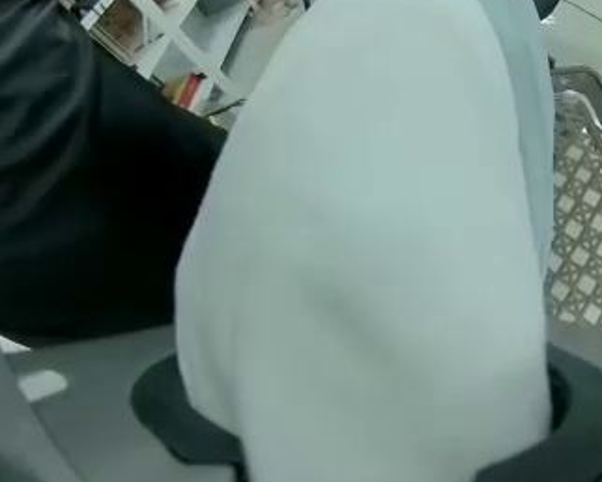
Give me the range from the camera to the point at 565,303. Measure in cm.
29.9
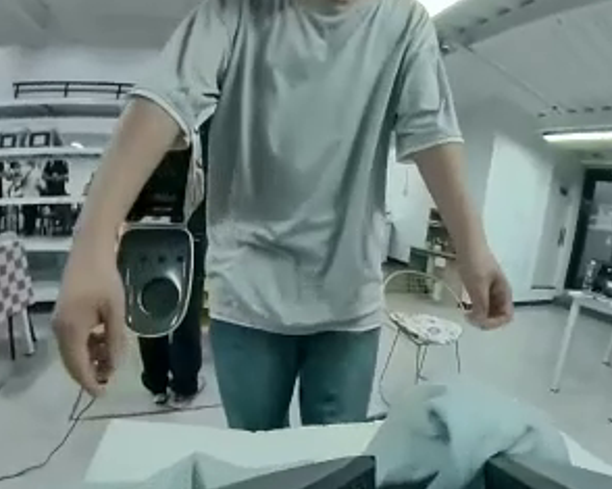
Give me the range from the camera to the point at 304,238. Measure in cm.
61.4
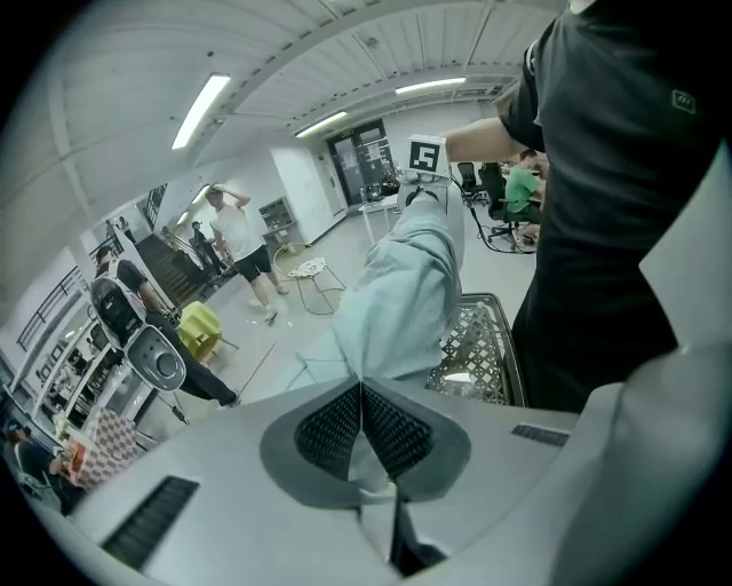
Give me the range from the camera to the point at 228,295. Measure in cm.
305.5
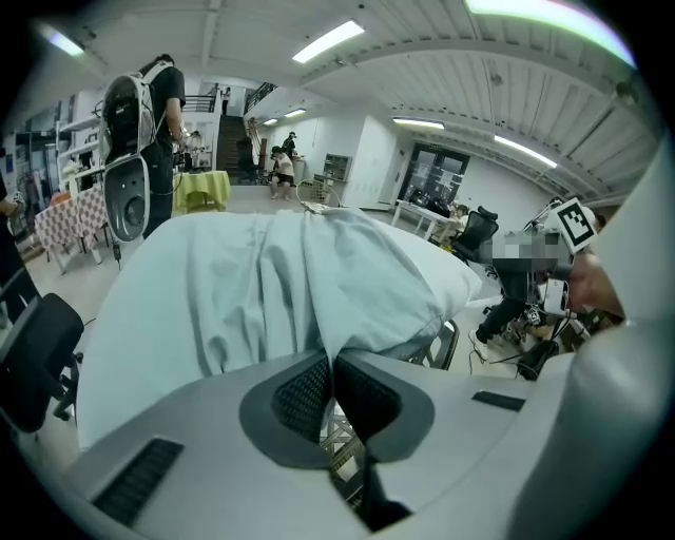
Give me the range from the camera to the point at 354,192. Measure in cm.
388.1
